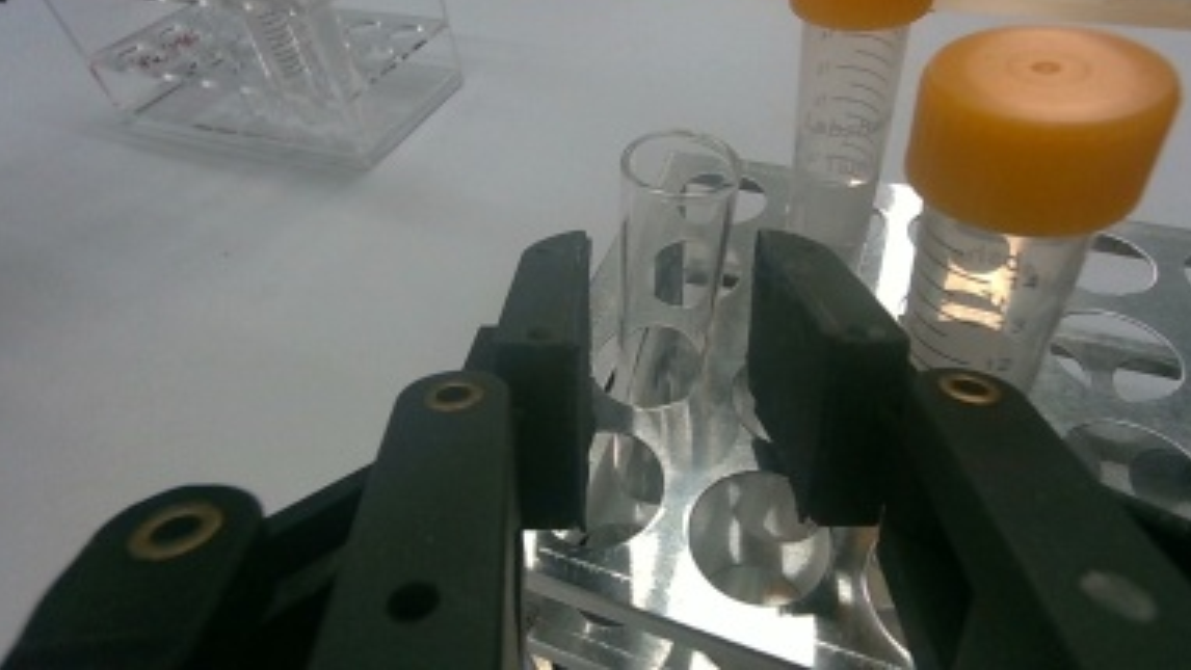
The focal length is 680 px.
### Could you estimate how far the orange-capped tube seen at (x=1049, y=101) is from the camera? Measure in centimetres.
~5.6 cm

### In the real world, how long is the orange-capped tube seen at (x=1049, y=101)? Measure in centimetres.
~3.3 cm

